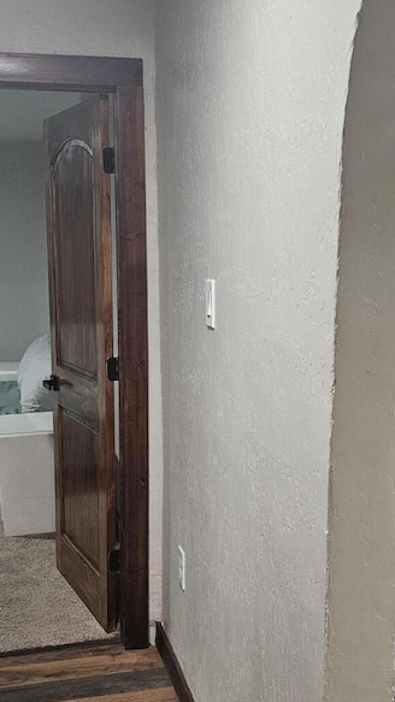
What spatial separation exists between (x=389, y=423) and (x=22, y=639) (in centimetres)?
227

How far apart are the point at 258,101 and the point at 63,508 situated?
2.45 meters

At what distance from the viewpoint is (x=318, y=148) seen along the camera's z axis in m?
1.54

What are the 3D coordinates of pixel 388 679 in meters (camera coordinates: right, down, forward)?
(0.34, 0.58, 1.57)

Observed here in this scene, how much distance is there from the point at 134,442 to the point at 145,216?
0.78 m

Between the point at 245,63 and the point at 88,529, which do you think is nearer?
the point at 245,63

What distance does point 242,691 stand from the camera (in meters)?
2.11

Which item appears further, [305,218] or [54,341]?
[54,341]

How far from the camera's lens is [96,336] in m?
3.25

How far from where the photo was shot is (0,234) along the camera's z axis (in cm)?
709

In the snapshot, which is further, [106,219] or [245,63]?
[106,219]

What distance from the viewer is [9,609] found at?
3.60 metres

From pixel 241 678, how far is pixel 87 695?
99 centimetres

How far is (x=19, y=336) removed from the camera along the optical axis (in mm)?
7251

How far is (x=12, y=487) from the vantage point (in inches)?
177

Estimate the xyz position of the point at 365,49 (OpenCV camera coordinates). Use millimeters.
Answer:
(254, -453, 1397)

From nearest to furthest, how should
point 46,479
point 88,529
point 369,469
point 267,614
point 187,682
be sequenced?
point 369,469 < point 267,614 < point 187,682 < point 88,529 < point 46,479

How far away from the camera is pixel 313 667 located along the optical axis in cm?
160

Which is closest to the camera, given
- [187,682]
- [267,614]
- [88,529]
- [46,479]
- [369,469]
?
[369,469]

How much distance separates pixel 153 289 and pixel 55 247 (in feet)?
2.51

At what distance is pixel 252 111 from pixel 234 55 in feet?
0.74

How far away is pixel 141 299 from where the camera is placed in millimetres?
3147

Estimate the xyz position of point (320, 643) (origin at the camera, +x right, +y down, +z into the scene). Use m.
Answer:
(0.22, 0.51, 1.57)
